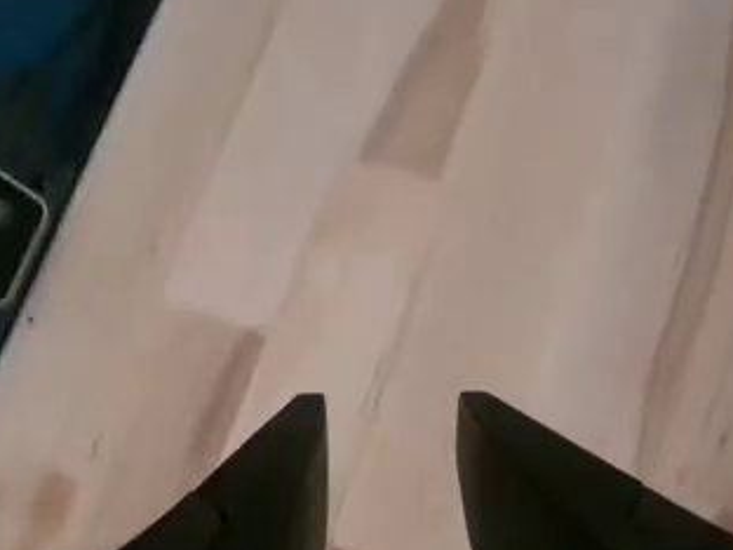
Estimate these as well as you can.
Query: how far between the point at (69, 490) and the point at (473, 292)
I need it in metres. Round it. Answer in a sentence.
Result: A string stretched from the point at (69, 490) to the point at (473, 292) would measure 0.16 metres.
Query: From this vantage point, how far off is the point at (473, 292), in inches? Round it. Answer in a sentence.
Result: The estimated depth of the point at (473, 292) from the camera is 10 inches.
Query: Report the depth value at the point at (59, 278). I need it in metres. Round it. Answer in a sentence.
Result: The point at (59, 278) sits 0.28 metres from the camera.
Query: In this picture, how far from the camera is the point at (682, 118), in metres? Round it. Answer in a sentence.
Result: The z-distance from the camera to the point at (682, 118) is 0.26 metres.
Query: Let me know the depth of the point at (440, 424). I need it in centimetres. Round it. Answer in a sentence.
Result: The point at (440, 424) lies at roughly 25 centimetres from the camera.
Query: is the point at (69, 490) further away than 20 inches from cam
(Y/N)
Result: N
